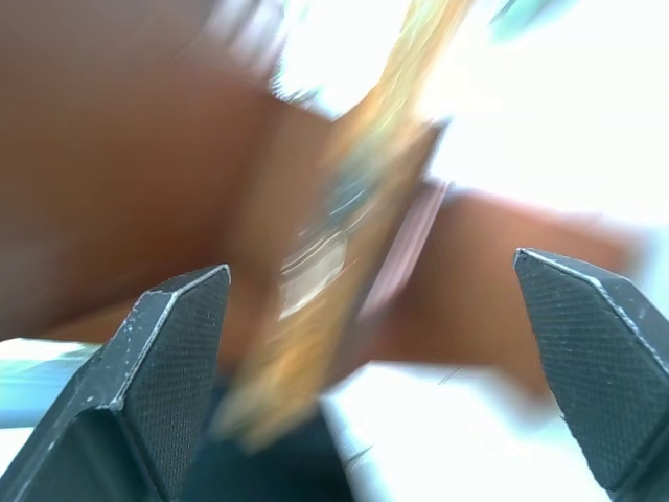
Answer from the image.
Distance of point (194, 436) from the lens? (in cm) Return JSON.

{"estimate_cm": 8.2}

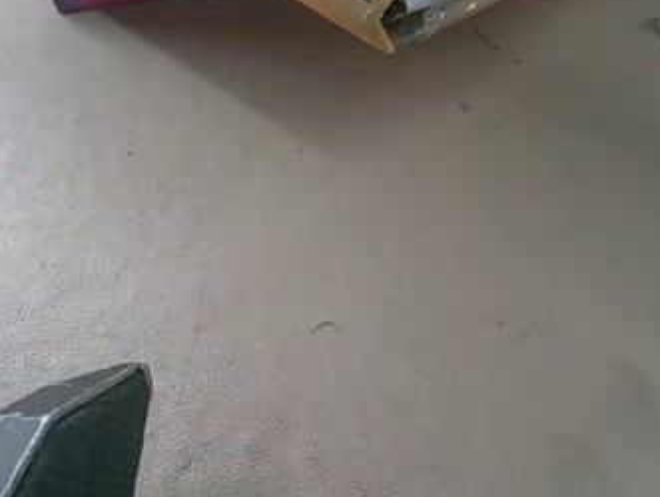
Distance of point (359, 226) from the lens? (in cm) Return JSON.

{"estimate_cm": 13.9}

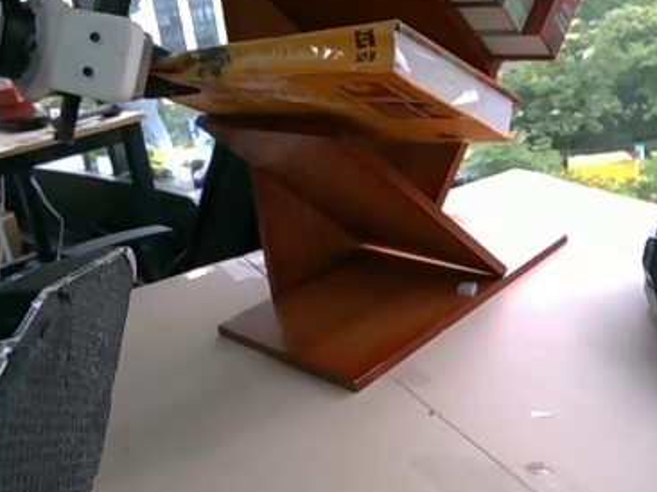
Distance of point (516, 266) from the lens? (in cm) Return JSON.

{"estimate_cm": 61.0}

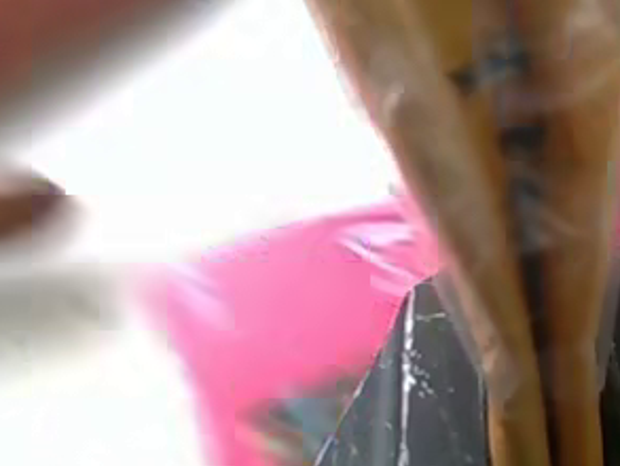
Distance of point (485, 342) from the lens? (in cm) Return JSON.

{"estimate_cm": 5.9}

